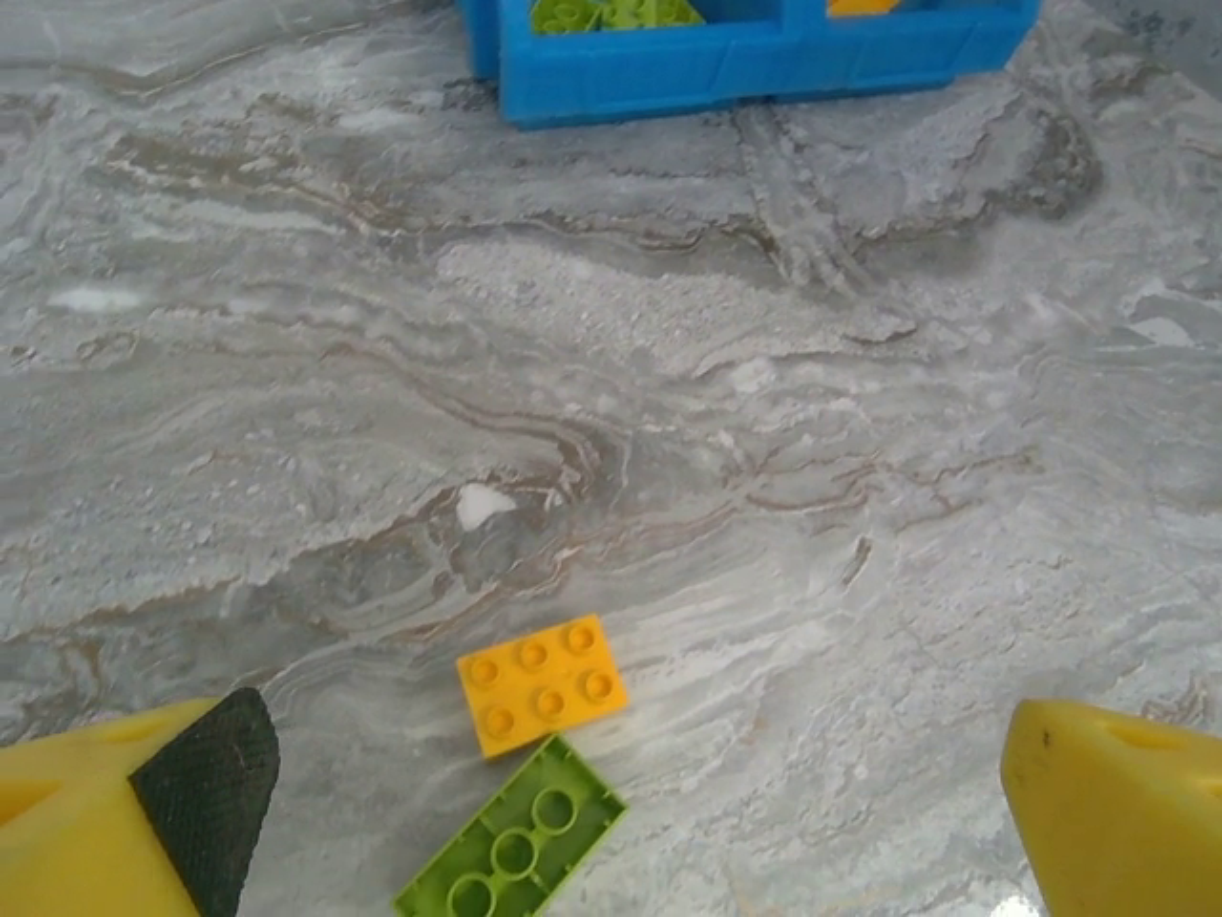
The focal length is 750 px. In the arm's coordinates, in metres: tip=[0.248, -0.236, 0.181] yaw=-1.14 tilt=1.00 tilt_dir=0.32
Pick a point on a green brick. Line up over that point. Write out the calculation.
Green brick: at (548, 816)
Going straight down, the gripper lands at: (549, 839)
Gap right in the image ≈ -0.001 m
Gap up in the image ≈ 0.007 m
Image right, in the arm's axes = (cos(yaw), sin(yaw)) = (cos(-1.14), sin(-1.14)) = (0.418, -0.909)
Image up, in the arm's axes = (-sin(yaw), cos(yaw)) = (0.909, 0.418)
Move = gap right × image right + gap up × image up = -0.001 × (0.418, -0.909) + 0.007 × (0.909, 0.418) = (0.006, 0.004) m
Target = tip + move = (0.248, -0.236) + (0.006, 0.004) = (0.254, -0.232) m
Length of the move = √(0.006² + 0.004²) = 0.007 m
Lined up already (within 0.02 m)? 0.007 < 0.02, so yes
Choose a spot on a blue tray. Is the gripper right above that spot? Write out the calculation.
Blue tray: at (760, 48)
Going straight down, the gripper lands at: (549, 839)
Gap right in the image ≈ 0.084 m
Gap up in the image ≈ 0.348 m
Image right, in the arm's axes = (cos(yaw), sin(yaw)) = (cos(-1.14), sin(-1.14)) = (0.418, -0.909)
Image up, in the arm's axes = (-sin(yaw), cos(yaw)) = (0.909, 0.418)
Move = gap right × image right + gap up × image up = 0.084 × (0.418, -0.909) + 0.348 × (0.909, 0.418) = (0.351, 0.069) m
Target = tip + move = (0.248, -0.236) + (0.351, 0.069) = (0.599, -0.167) m
Length of the move = √(0.351² + 0.069²) = 0.358 m
Lined up (within 0.02 m)? 0.358 ≥ 0.02, so no
